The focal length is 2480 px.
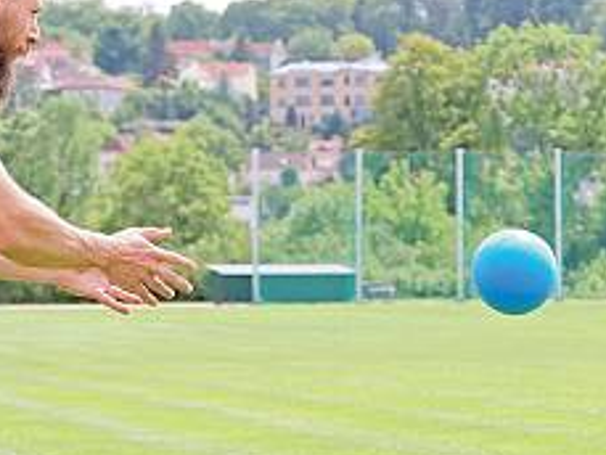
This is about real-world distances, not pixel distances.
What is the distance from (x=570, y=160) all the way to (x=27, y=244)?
197ft

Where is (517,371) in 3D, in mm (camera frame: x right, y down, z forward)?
(2497, 1680, 28825)

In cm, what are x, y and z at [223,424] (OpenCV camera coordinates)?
(-68, 169, 2128)

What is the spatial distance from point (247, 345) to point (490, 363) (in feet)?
23.6

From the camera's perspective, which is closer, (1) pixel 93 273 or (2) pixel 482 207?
(1) pixel 93 273

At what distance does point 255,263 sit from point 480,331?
2327 cm

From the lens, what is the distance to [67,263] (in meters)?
7.21

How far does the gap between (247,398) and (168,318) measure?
25.3 metres

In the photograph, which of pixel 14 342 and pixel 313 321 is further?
pixel 313 321

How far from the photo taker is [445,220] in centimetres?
6509

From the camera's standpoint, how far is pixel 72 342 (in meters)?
38.7

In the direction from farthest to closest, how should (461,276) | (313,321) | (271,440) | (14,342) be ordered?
(461,276), (313,321), (14,342), (271,440)

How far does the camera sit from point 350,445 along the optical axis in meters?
19.1

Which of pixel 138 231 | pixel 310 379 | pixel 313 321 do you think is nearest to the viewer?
pixel 138 231

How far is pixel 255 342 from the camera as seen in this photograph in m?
38.1

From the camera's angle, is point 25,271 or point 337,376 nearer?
point 25,271

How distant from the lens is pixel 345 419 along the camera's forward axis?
2181 cm

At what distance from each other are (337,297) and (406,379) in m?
36.8

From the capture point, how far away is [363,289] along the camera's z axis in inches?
2543

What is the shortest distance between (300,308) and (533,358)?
26447 millimetres

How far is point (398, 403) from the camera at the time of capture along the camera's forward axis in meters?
23.7

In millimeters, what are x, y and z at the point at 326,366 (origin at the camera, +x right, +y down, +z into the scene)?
(296, 1725, 30765)

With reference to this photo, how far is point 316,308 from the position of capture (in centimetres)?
5835
